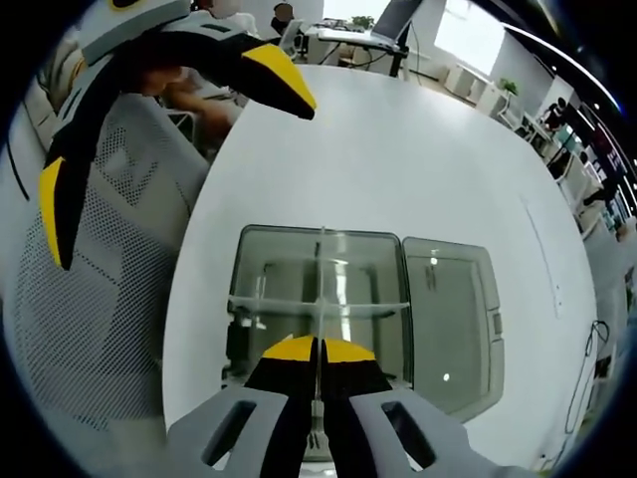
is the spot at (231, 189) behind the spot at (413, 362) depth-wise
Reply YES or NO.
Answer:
YES.
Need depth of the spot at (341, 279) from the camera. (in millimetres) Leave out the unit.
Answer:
181
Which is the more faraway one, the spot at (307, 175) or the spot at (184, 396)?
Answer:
spot at (307, 175)
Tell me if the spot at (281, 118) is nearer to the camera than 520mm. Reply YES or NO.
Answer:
YES.
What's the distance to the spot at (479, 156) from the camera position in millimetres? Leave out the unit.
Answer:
323
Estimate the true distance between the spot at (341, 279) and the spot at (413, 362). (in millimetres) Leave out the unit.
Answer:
93
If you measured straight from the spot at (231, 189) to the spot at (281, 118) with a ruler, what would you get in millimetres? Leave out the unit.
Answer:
169
